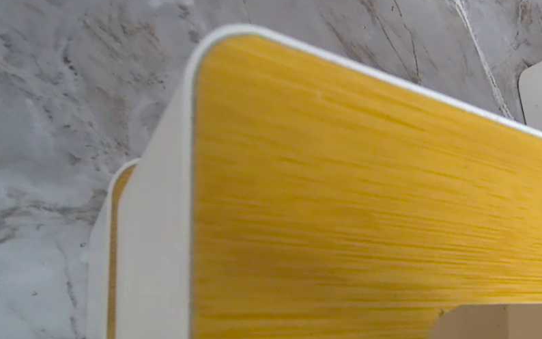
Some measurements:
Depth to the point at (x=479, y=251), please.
The point at (x=479, y=251) lies at roughly 10 cm from the camera.
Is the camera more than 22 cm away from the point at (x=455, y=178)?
Nope.
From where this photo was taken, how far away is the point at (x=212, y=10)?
The distance between the lens and the point at (x=212, y=10) is 31 cm.
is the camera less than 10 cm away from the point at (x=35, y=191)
Nope.
